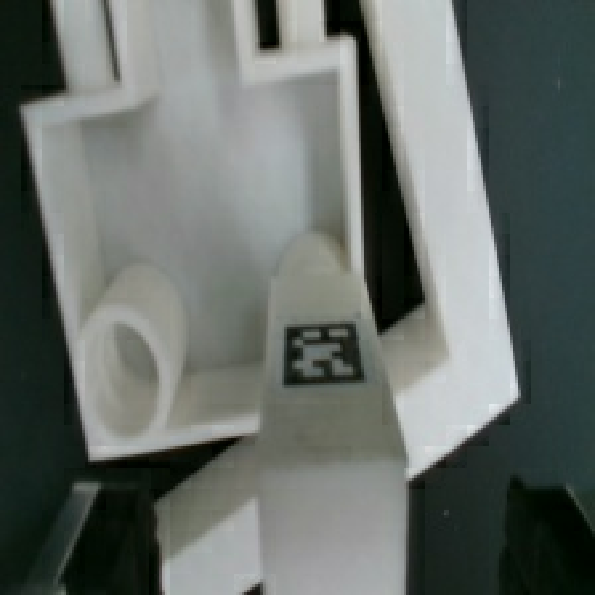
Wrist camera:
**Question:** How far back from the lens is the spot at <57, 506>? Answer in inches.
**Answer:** 7in.

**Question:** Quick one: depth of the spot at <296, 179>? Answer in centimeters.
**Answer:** 16cm.

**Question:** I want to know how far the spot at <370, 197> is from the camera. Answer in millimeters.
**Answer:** 165mm.

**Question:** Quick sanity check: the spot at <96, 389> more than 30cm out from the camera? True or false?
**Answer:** False.

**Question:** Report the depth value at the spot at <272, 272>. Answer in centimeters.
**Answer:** 17cm.

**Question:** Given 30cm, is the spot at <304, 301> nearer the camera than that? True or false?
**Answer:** True.

